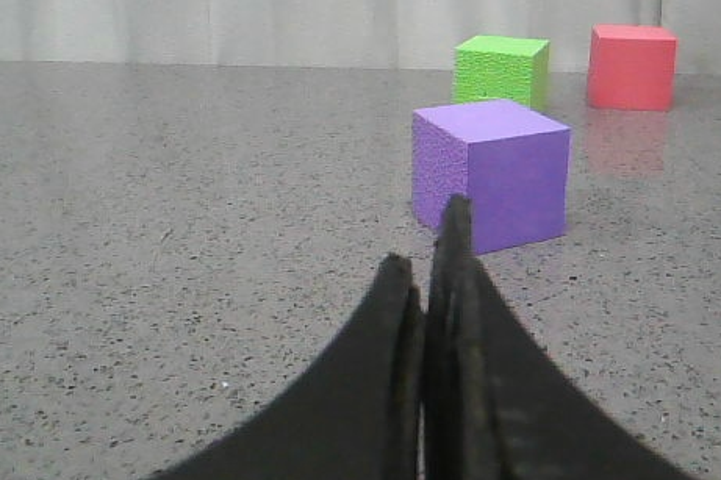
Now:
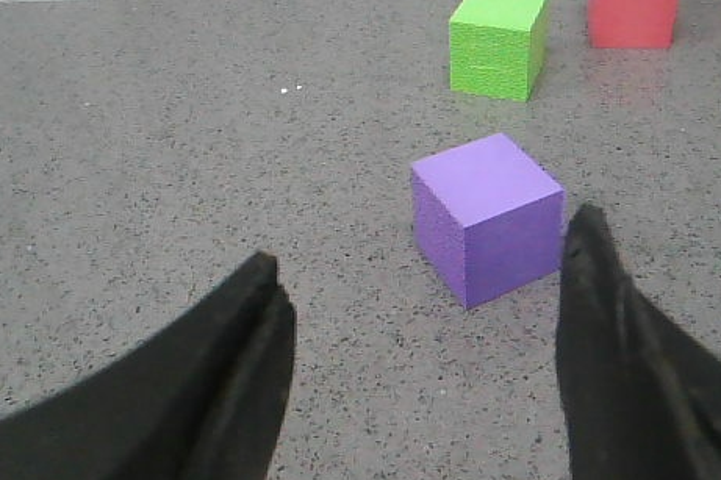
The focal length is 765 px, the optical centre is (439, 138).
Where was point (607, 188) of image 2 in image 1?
[613, 187]
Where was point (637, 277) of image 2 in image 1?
[649, 243]
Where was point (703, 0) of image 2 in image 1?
[698, 87]
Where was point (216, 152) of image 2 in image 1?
[210, 151]
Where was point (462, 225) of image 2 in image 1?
[465, 143]
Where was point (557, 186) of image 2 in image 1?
[564, 126]
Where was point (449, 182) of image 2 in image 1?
[453, 120]
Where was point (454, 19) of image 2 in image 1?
[459, 49]
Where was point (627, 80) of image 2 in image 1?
[629, 126]
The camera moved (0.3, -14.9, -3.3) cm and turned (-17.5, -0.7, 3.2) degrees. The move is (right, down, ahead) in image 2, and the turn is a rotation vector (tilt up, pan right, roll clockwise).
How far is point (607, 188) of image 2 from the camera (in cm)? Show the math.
In image 1: (613, 187)
Lens distortion: small
Without the rotation = (613, 187) rotated by (17.5, 0.7, -3.2) degrees = (624, -61)
Disparity in y = -61 − 188 = -249 px
Pixels from centre = -61 − 138 = -199 px
Depth = (focal length × move down − pixels from centre × move ahead) ÷ disparity = (765 × (-14.9) − (-199) × (-3.3)) ÷ (-249) = (-11398.5 − 656.7) ÷ (-249) = -12055.2 ÷ (-249) = 48.4 cm
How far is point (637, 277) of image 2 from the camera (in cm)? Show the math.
In image 1: (649, 243)
Lens distortion: small
Without the rotation = (649, 243) rotated by (17.5, 0.7, -3.2) degrees = (660, -5)
Disparity in y = -5 − 277 = -282 px
Pixels from centre = -5 − 138 = -143 px
Depth = (focal length × move down − pixels from centre × move ahead) ÷ disparity = (765 × (-14.9) − (-143) × (-3.3)) ÷ (-282) = (-11398.5 − 471.9) ÷ (-282) = -11870.4 ÷ (-282) = 42.1 cm
